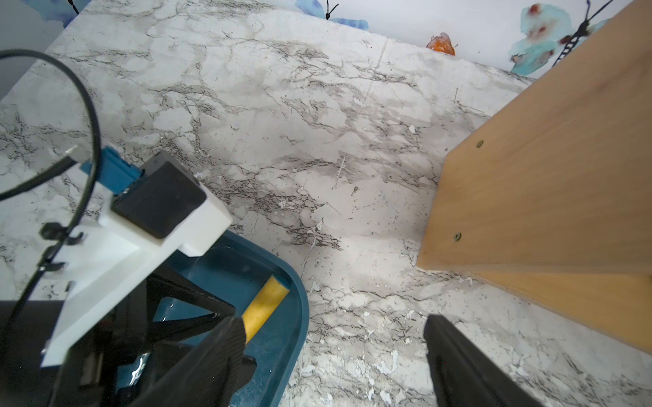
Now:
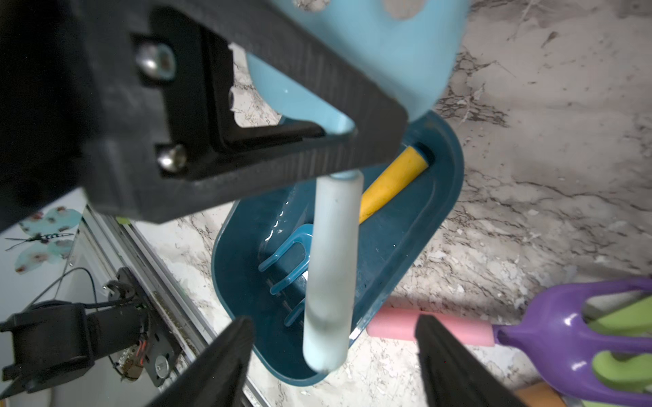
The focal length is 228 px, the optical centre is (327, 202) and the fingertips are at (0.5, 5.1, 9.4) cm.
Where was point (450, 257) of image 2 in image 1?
[318, 368]
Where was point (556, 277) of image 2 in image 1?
[388, 363]
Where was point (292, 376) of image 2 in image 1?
out of view
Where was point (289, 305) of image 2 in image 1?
out of view
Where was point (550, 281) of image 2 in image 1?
[385, 367]
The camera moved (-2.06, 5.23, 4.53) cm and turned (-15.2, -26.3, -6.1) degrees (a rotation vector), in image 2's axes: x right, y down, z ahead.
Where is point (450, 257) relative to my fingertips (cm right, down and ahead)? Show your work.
Match in image 1: (318, 368)
Lens distortion: small, but non-square pixels can throw off triangulation
Depth by eye ~ 20.8 cm
Right of the camera ~ 11.2 cm
Down from the camera ~ 4.8 cm
From the fingertips = (right, down, depth) - fingertips = (11.2, 4.8, 20.8) - (0.5, 5.1, 9.4) = (10.7, -0.3, 11.4) cm
Would closing now pinch that exact spot? no
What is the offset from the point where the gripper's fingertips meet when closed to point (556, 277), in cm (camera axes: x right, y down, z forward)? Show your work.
Match in image 1: (388, 363)
Lens distortion: small
With the camera's turn undone = (388, 363) rotated by (15.2, 26.3, 6.1) degrees = (486, 321)
Shift in x = 486 - 556 = -70 px
Pixels from centre = 486 - 327 = 159 px
Depth = (focal length * move right - pixels from centre * move ahead) / shift = (228 * (-2.06) - 159 * 4.53) / (-70) = (-469.68 - 720.27) / (-70) = -1189.95 / (-70) = 17.0 cm
Right of the camera ~ 17.1 cm
Down from the camera ~ 5.3 cm
From the fingertips = (right, down, depth) - fingertips = (17.1, 5.3, 17.0) - (0.5, 5.1, 9.4) = (16.6, 0.2, 7.6) cm
Would closing now pinch that exact spot? no
